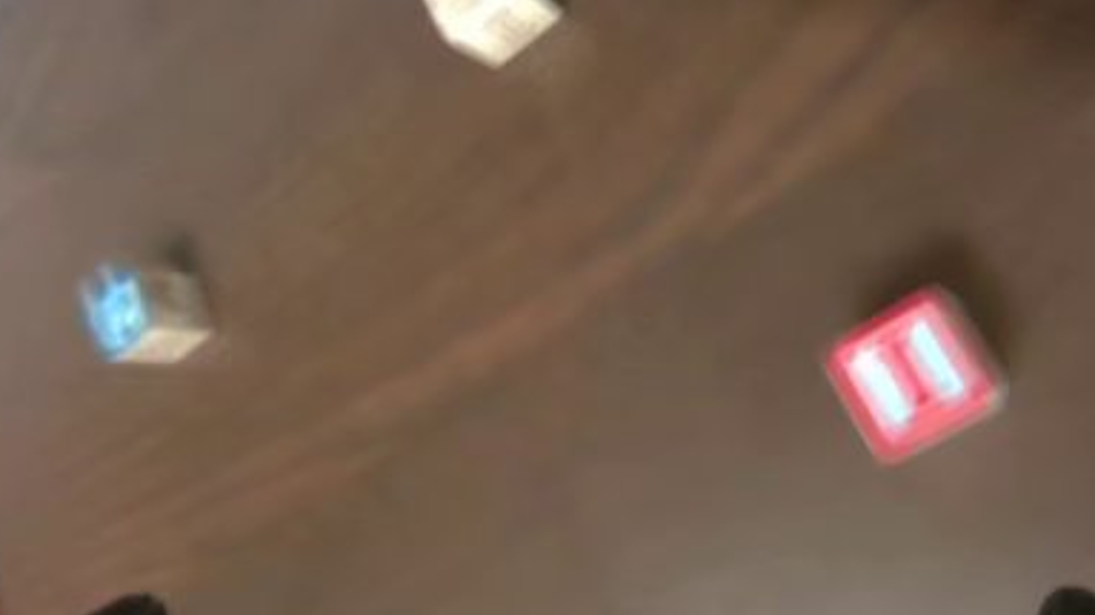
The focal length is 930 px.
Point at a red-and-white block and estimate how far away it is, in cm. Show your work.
Pixel: (913, 367)
Opposite edges: (881, 315), (950, 437)
Size in the image = √((950 − 881)² + (437 − 315)²) = 140 px
Actual size ≈ 3.2 cm
Depth = focal length × actual size ÷ size in the image = 930 × 3.2 ÷ 140 = 21.3 cm
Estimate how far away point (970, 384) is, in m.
0.213
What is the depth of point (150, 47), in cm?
39.9
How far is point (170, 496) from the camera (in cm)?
38.4
